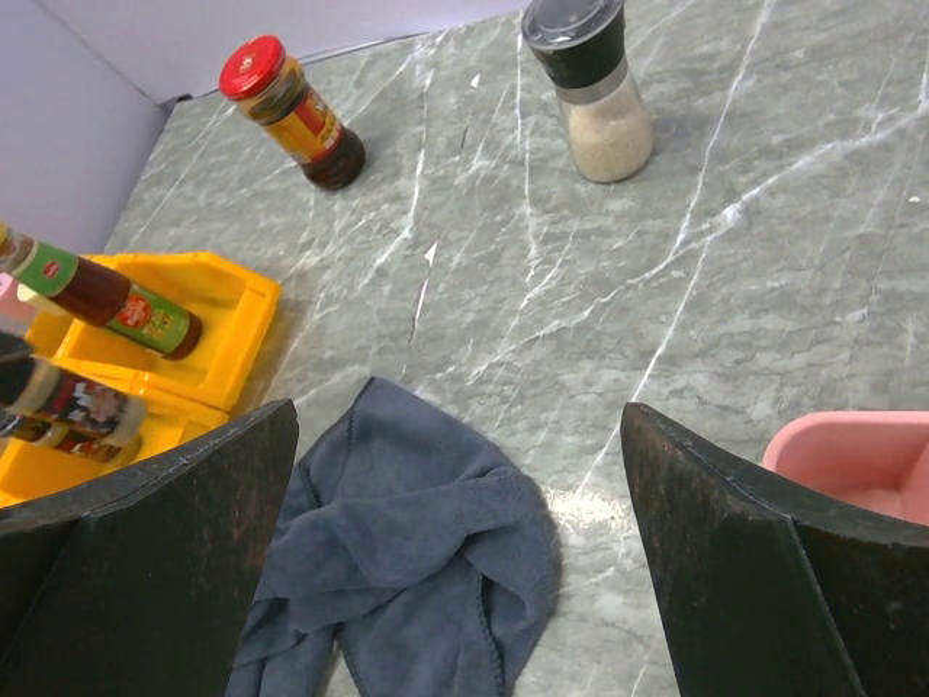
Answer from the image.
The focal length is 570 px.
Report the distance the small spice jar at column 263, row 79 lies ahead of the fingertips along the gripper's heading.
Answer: approximately 0.378 m
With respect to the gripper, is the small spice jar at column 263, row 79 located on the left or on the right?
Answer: left
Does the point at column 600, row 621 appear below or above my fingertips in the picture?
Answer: below
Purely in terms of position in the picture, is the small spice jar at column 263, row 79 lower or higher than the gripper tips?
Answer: higher
